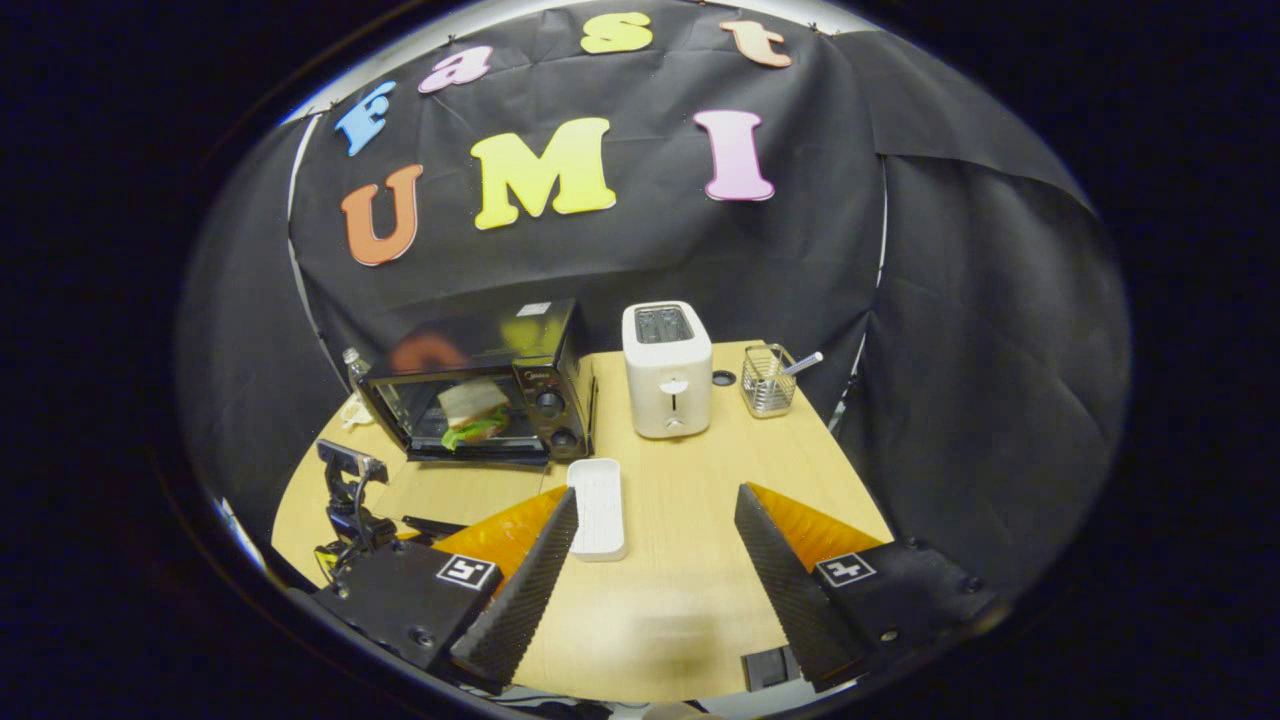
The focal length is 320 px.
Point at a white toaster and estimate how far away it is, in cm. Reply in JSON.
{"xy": [664, 333], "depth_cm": 47.3}
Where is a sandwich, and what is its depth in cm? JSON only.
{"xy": [473, 401], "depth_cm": 46.5}
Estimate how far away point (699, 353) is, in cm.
42.7
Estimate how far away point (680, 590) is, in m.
0.27
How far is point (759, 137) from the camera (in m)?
0.54
